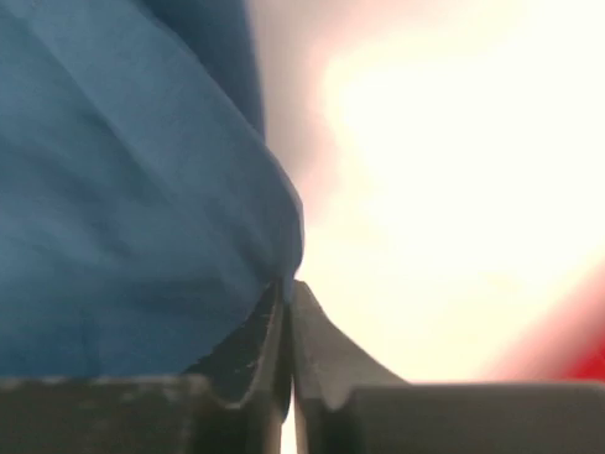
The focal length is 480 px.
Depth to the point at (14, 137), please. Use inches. 5.6in
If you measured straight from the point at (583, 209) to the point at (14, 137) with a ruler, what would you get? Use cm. 20.5cm
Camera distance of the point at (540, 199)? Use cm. 18.8cm
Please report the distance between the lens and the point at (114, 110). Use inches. 5.5in
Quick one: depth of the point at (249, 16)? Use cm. 14.4cm
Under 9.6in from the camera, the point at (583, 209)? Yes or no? yes
